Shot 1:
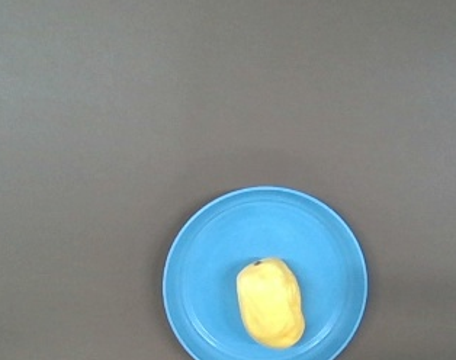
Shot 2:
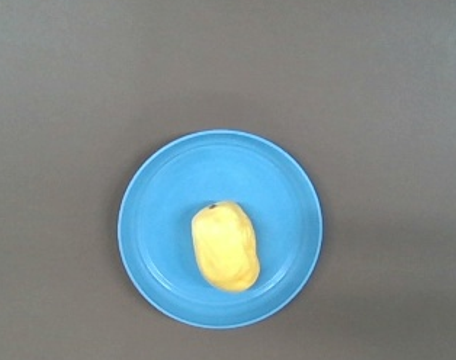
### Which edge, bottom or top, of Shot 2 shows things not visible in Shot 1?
bottom

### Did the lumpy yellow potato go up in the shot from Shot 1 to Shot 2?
yes

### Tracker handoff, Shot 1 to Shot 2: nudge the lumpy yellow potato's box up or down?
up

